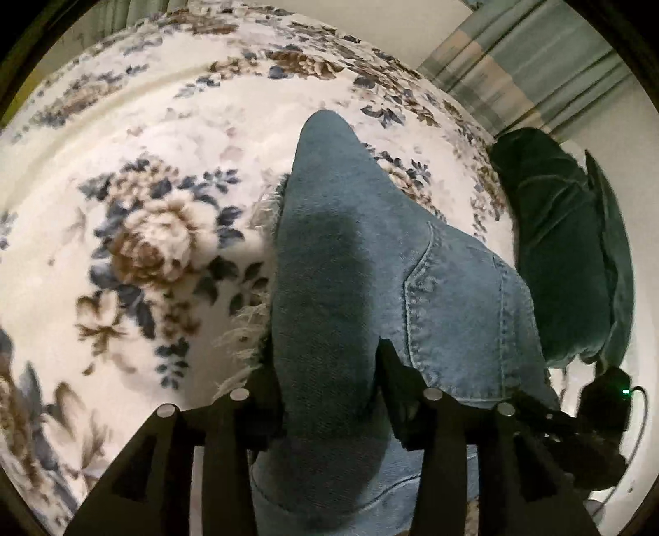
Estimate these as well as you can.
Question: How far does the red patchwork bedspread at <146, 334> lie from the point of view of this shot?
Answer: not in view

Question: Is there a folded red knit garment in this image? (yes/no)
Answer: no

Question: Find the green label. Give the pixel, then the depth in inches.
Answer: no green label in this image

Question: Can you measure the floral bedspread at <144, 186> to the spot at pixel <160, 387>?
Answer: roughly 7.0 inches

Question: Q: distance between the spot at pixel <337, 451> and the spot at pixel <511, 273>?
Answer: roughly 9.0 inches

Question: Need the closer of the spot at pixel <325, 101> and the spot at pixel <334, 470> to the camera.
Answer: the spot at pixel <334, 470>

